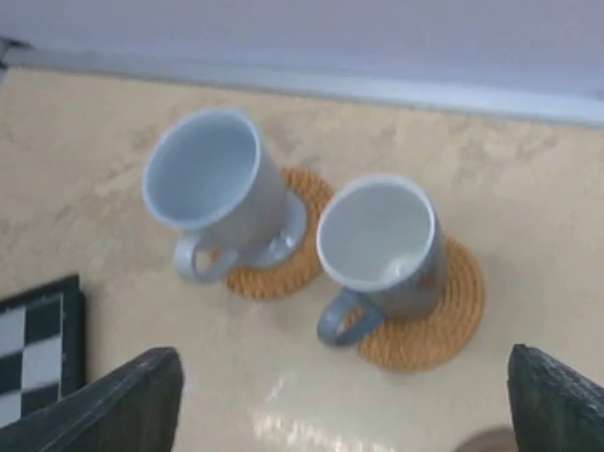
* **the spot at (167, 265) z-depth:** 55 cm
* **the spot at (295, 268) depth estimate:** 50 cm
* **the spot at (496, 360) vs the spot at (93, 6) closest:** the spot at (496, 360)
